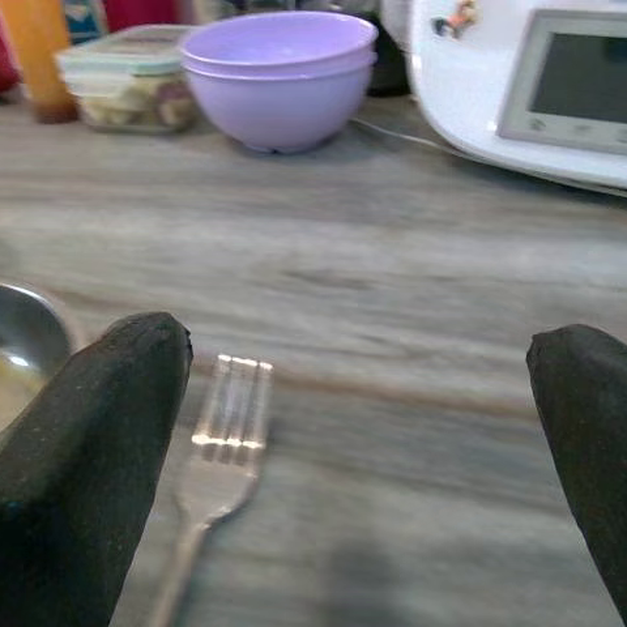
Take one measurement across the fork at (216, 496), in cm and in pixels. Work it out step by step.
Real span ≈ 2.1 cm
Edge pixels: (178, 484), (241, 505)
Span in pixels = √((241 - 178)² + (505 - 484)²) = 66 px
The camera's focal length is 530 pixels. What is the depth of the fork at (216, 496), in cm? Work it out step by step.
Distance = focal length · real span / span in pixels = 530 · 2.1 / 66 = 16.9 cm
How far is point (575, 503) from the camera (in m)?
0.084
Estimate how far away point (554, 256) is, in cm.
26.1
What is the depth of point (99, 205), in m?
0.324
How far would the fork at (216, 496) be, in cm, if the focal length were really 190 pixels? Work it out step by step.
Distance = focal length · real span / span in pixels = 190 · 2.1 / 66 = 6.0 cm
